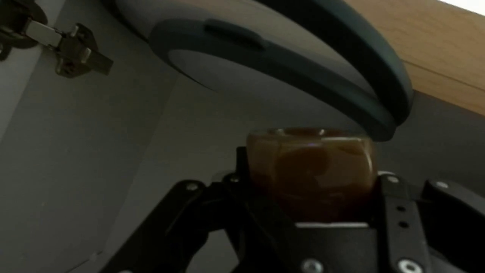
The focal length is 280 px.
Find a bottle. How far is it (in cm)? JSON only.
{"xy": [322, 163], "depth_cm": 11.9}
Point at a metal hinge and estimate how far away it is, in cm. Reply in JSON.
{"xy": [79, 53], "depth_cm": 24.5}
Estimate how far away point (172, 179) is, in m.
0.486
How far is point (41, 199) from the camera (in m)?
0.302
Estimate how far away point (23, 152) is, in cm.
25.8
